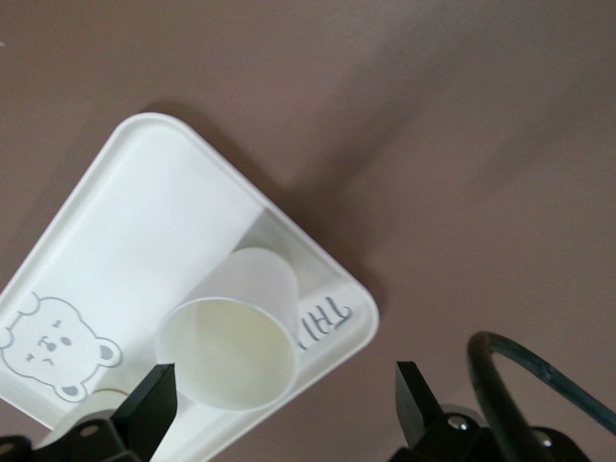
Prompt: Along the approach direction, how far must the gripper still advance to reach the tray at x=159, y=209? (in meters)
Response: 0.100 m

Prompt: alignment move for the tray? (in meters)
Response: Left by 0.092 m, up by 0.065 m

